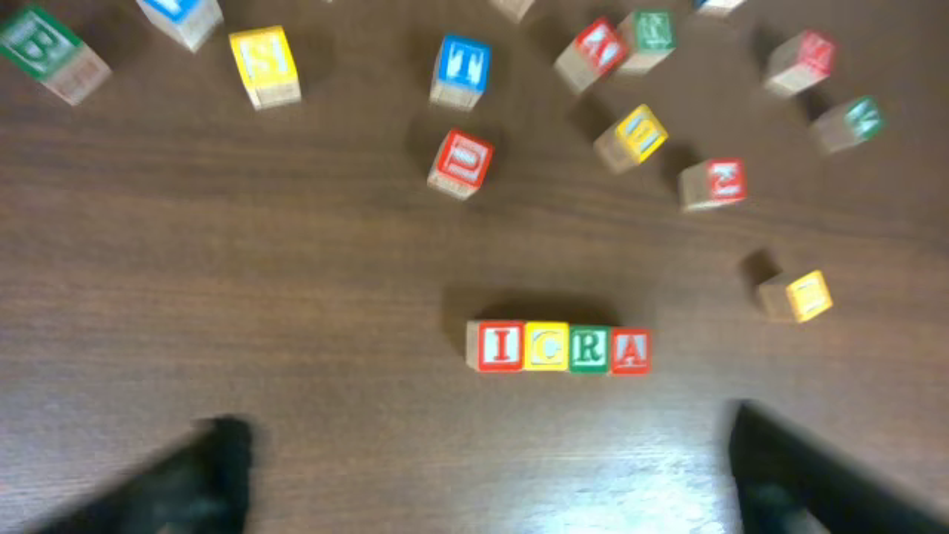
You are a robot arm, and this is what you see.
Question: If the block @ (40, 45) were knocked straight sideways toward the farther of the photo's left and right edges, which edge would it head for, right or left?
1. right
2. left
Answer: 1

Question: Sliding the block @ (40, 45) straight sideways out of the frame, which way is the longer trip, right or left?
1. left
2. right
Answer: 2

